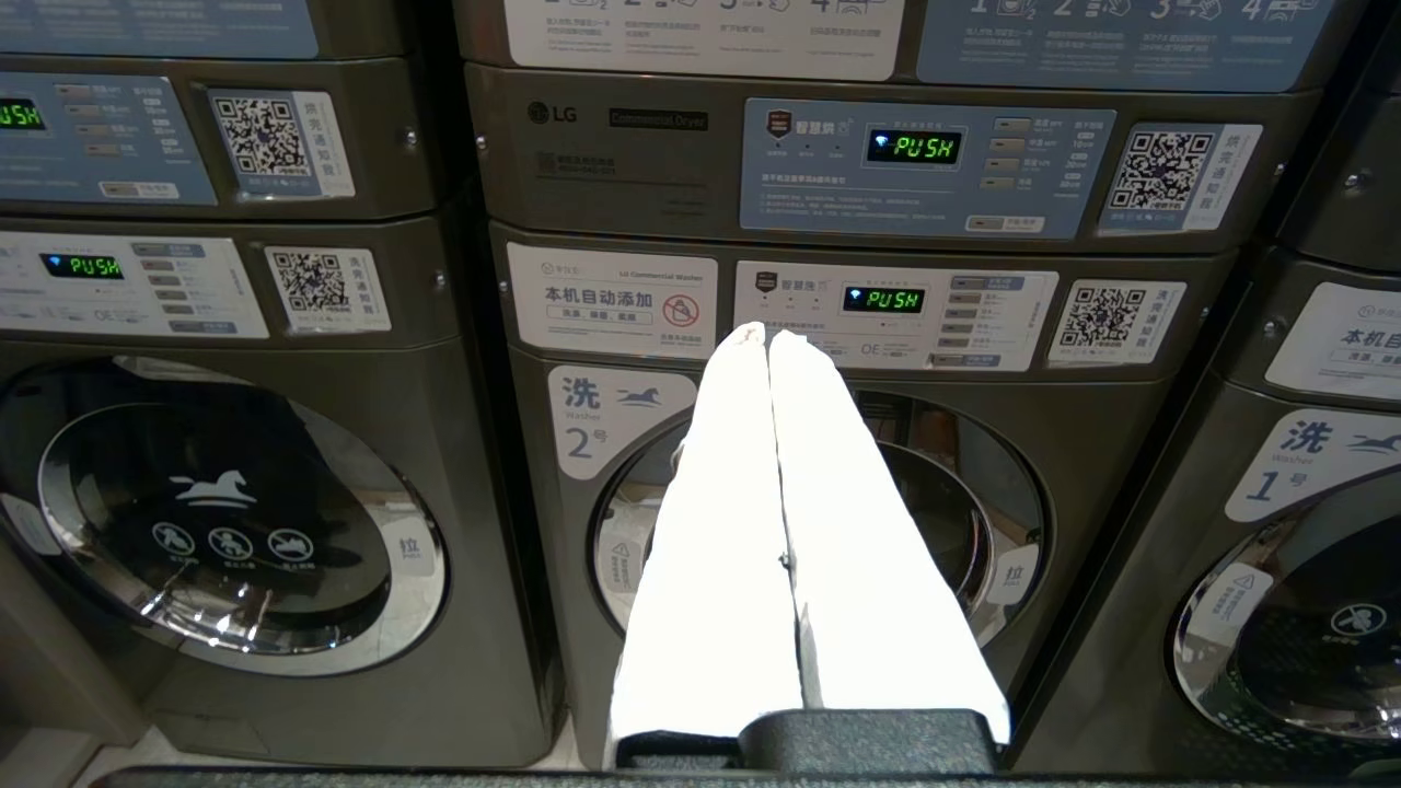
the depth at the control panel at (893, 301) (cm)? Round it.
64 centimeters.
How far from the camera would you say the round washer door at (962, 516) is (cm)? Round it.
81 centimeters.
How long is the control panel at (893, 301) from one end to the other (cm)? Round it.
28 centimeters.
